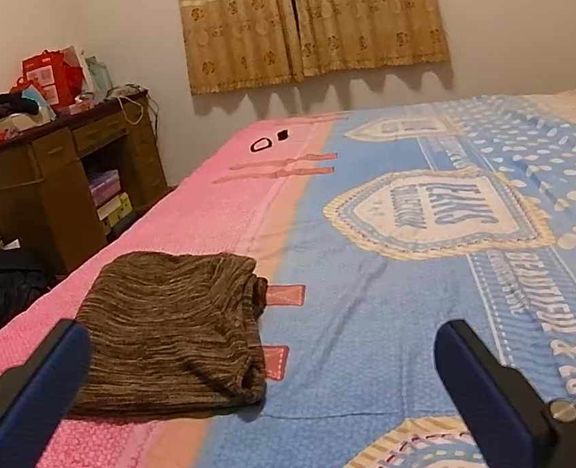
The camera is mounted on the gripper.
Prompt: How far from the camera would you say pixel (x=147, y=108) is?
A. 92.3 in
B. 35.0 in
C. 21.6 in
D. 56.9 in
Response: A

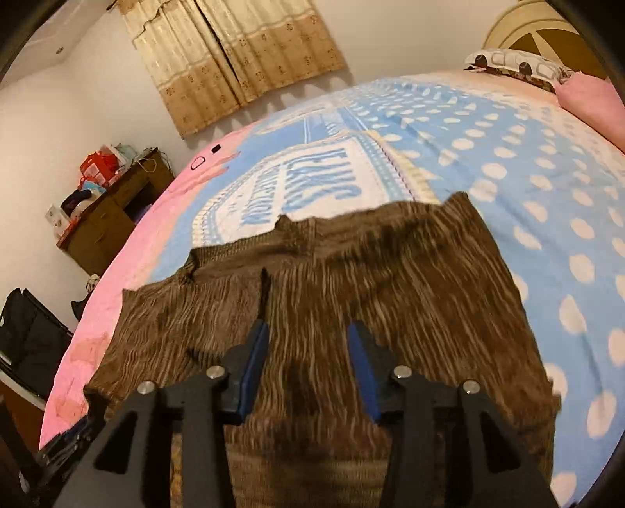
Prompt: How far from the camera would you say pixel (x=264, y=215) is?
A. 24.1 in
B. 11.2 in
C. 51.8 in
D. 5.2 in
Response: B

